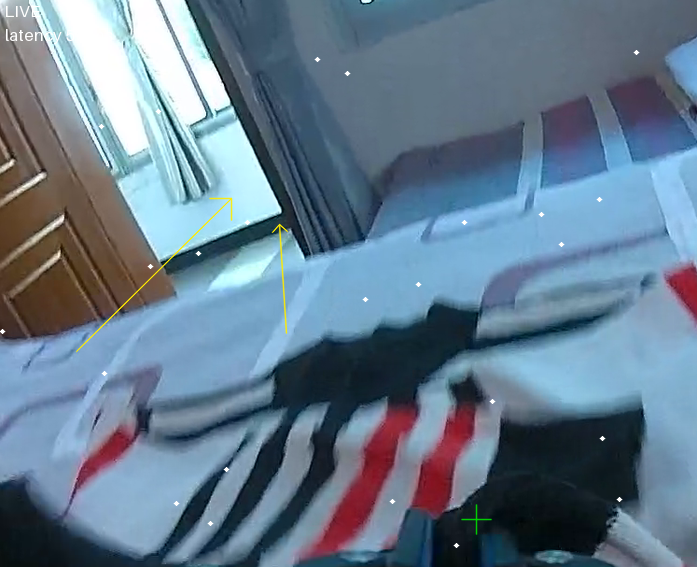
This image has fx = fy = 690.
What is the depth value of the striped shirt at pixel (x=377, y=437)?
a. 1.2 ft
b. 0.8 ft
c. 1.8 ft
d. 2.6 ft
a
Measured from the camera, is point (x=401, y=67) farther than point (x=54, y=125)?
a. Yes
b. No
b
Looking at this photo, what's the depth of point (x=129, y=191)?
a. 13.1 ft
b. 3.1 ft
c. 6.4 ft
a
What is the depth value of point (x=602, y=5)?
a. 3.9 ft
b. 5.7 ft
b
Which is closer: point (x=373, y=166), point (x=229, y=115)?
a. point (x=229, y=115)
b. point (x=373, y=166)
b
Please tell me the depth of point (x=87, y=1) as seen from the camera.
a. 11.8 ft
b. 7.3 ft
a
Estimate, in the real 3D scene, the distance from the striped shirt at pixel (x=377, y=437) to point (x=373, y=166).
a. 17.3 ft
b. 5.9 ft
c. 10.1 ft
b
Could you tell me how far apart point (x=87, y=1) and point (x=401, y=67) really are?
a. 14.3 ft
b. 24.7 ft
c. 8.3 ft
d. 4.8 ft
c
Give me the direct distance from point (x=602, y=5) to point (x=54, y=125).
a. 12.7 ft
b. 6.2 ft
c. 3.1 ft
b
